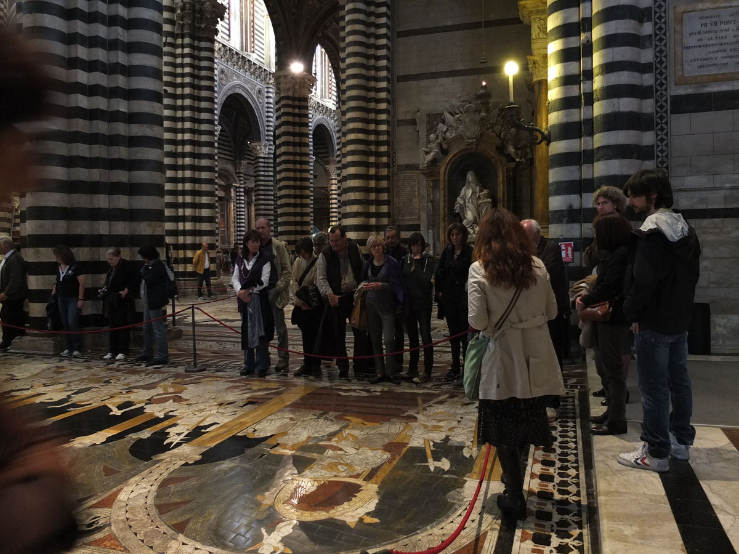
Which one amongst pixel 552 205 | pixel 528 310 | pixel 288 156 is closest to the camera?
pixel 528 310

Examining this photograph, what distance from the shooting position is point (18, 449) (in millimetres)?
824

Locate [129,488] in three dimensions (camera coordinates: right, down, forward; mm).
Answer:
(-1497, 1317, 3529)

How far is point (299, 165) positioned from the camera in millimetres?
21656

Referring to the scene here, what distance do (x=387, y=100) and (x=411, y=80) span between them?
1.39m

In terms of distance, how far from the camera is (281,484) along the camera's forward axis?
11.6 feet

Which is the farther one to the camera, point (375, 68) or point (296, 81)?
point (296, 81)

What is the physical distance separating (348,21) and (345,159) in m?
3.74

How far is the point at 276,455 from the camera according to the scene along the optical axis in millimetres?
4043

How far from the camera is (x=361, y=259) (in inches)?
270

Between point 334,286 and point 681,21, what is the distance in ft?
17.8

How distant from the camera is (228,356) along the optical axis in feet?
26.2

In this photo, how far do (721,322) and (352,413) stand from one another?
15.5 feet

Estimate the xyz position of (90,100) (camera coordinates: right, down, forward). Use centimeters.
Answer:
(-436, -275, 884)

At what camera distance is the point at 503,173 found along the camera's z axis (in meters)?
15.2

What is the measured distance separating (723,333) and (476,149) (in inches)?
379

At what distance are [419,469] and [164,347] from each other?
4.86m

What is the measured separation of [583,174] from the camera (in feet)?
25.9

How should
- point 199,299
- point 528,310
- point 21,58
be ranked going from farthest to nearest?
point 199,299 → point 528,310 → point 21,58

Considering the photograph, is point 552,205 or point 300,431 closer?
point 300,431

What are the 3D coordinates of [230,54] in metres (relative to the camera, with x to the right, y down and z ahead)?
(-6.67, -10.64, 27.09)

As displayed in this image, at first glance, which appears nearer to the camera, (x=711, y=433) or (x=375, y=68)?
(x=711, y=433)

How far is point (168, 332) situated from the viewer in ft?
31.2
